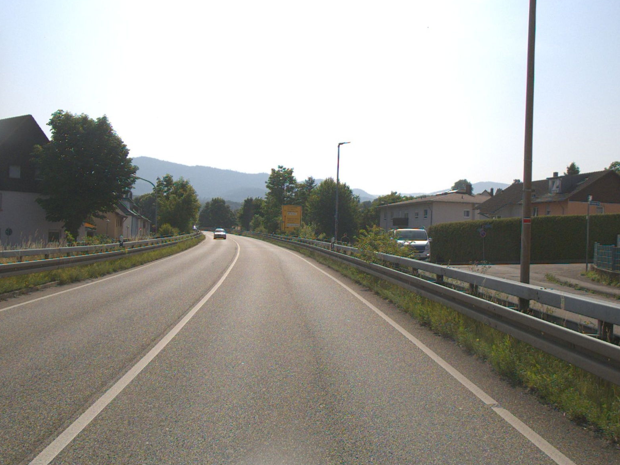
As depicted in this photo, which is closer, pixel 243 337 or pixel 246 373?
pixel 246 373

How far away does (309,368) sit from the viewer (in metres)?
7.12

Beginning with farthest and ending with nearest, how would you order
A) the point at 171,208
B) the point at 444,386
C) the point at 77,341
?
1. the point at 171,208
2. the point at 77,341
3. the point at 444,386

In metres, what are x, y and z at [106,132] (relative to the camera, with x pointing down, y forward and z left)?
(-8.47, 56.59, 18.00)

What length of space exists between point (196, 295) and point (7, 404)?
905 centimetres

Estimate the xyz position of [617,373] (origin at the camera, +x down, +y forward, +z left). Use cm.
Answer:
(107, 515, -244)

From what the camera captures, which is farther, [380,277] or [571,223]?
[571,223]

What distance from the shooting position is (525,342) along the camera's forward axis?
733 centimetres

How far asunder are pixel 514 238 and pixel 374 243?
90.7 feet

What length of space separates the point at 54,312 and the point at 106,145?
47.8 metres

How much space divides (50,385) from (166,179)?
72.4m

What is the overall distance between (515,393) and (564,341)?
0.68 meters

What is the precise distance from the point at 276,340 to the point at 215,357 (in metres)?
1.46

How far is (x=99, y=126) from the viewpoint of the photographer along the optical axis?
5638 cm

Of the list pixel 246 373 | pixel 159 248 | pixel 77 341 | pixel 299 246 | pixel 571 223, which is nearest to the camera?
pixel 246 373

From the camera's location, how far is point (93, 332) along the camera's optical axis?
31.2 ft

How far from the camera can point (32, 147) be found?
58.2 metres

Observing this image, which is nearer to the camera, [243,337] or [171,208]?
[243,337]

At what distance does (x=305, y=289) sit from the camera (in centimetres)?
1634

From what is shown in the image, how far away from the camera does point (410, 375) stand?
681 cm

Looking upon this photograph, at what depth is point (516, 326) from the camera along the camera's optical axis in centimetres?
734

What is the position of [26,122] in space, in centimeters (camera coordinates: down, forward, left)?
(-946, 5746, 2554)

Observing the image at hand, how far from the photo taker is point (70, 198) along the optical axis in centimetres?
5582
